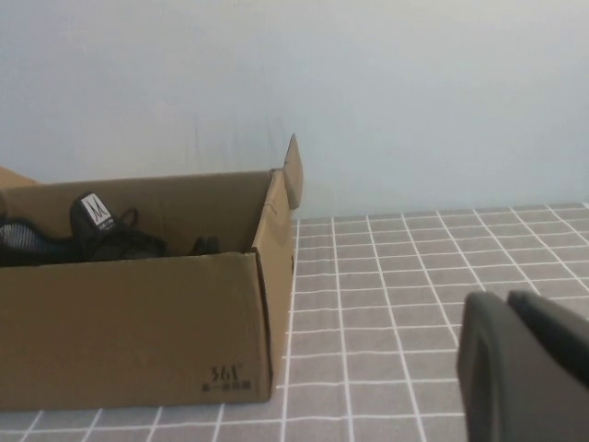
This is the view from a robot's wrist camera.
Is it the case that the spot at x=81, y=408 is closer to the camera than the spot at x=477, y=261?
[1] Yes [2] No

1

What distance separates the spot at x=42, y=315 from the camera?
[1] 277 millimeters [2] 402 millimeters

2

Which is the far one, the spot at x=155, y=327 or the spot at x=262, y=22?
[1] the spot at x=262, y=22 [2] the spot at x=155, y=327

1

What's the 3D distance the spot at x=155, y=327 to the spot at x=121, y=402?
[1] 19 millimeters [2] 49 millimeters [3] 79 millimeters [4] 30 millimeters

3

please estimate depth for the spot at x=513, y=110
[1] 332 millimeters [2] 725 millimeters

2

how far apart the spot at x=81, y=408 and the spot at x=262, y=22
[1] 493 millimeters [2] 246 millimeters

1

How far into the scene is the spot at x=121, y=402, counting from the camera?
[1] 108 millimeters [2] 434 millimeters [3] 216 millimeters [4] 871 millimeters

2

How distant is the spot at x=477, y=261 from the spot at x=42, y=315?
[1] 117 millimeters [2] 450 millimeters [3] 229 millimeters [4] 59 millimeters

2

